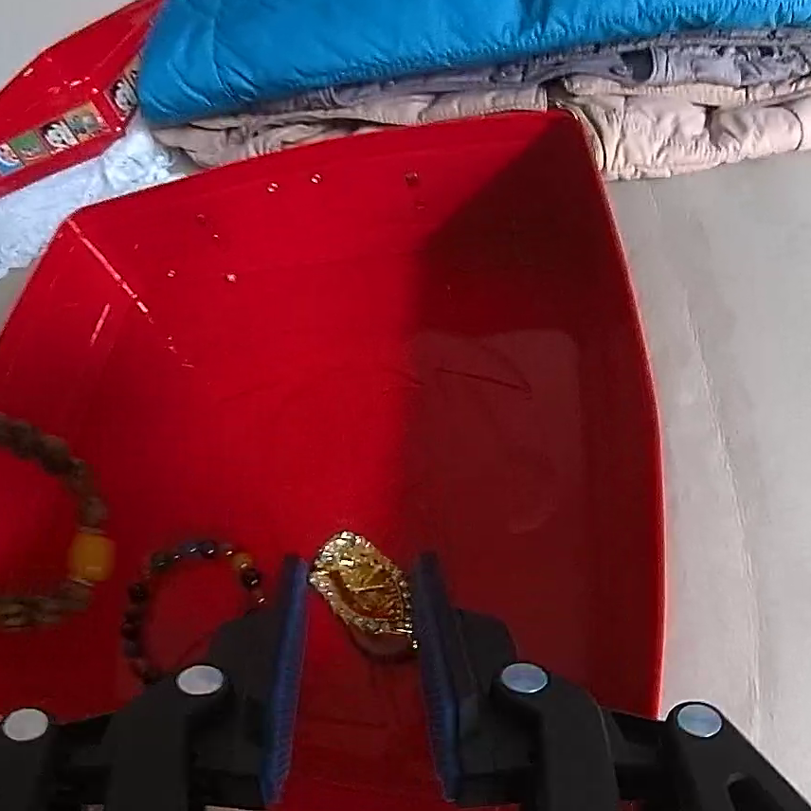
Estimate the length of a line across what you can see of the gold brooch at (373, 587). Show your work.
Real size ≈ 1.8 cm
Edge pixels: (344, 621), (394, 564)
Size in pixels = √((394 - 344)² + (621 - 564)²) = 76 px
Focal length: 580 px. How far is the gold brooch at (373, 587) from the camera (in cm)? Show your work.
Depth = focal length · real size / size in pixels = 580 · 1.8 / 76 = 13.7 cm
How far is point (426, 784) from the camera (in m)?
0.154
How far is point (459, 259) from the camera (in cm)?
25.5
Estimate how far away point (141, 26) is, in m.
0.394
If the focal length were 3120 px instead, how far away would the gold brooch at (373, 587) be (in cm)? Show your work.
Depth = focal length · real size / size in pixels = 3120 · 1.8 / 76 = 73.9 cm
